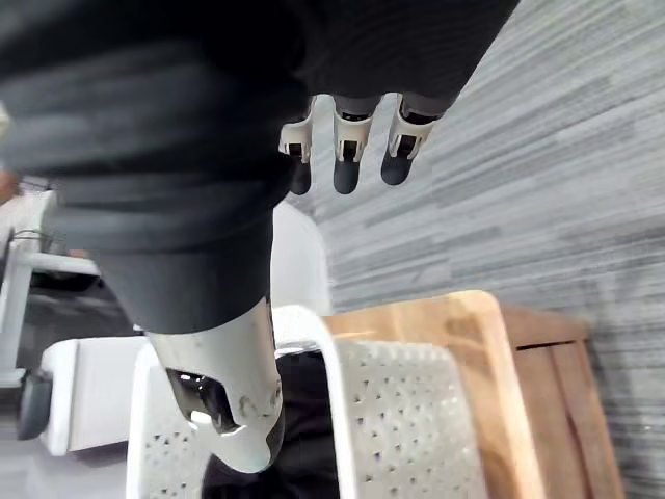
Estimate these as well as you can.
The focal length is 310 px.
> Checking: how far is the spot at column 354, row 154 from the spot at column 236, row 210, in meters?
0.131 m
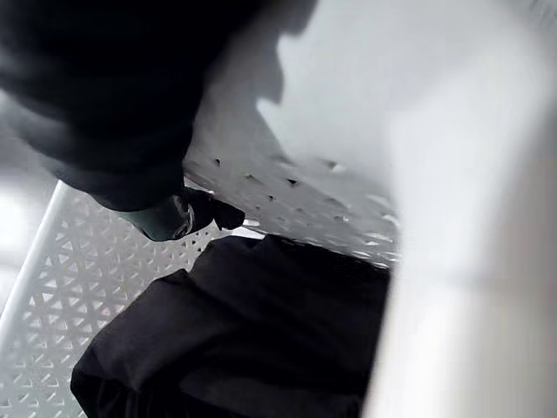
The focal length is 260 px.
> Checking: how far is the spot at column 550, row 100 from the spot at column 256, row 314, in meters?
0.157 m
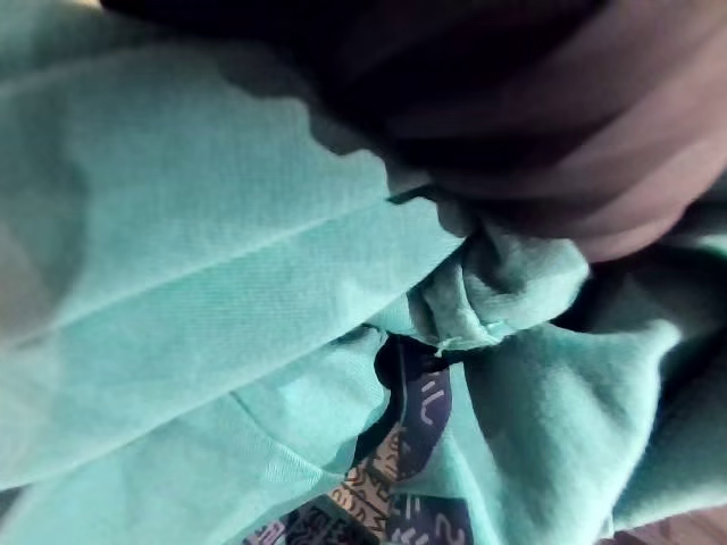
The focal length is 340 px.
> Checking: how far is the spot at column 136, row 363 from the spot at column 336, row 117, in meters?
0.057 m
